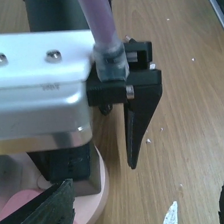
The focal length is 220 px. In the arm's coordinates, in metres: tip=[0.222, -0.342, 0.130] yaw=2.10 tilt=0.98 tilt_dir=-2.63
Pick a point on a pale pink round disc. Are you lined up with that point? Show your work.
Pale pink round disc: pixel (99, 198)
Going straight down, the gripper lands at: (144, 220)
Gap right in the picture ~ -0.037 m
Gap up in the picture ~ 0.015 m
Picture right, in the arm's axes = (cos(yaw), sin(yaw)) = (cos(2.10), sin(2.10)) = (-0.505, 0.863)
Picture up, in the arm's axes = (-sin(yaw), cos(yaw)) = (-0.863, -0.505)
Move = gap right * picture right + gap up * picture up = -0.037 * (-0.505, 0.863) + 0.015 * (-0.863, -0.505) = (0.006, -0.040) m
Goal = tip + move = (0.222, -0.342) + (0.006, -0.040) = (0.228, -0.382) m
Distance to move = sqrt(0.006**2 + (-0.040)**2) = 0.040 m
Lined up (within 0.02 m)? 0.040 >= 0.02, so no
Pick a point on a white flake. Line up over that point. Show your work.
White flake: pixel (170, 219)
Going straight down, the gripper lands at: (144, 220)
Gap right in the picture ~ 0.025 m
Gap up in the picture ~ 0.001 m
Picture right, in the arm's axes = (cos(yaw), sin(yaw)) = (cos(2.10), sin(2.10)) = (-0.505, 0.863)
Picture up, in the arm's axes = (-sin(yaw), cos(yaw)) = (-0.863, -0.505)
Move = gap right * picture right + gap up * picture up = 0.025 * (-0.505, 0.863) + 0.001 * (-0.863, -0.505) = (-0.013, 0.021) m
Goal = tip + move = (0.222, -0.342) + (-0.013, 0.021) = (0.209, -0.321) m
Distance to move = sqrt((-0.013)**2 + 0.021**2) = 0.025 m
Lined up already (within 0.02 m)? 0.025 >= 0.02, so no
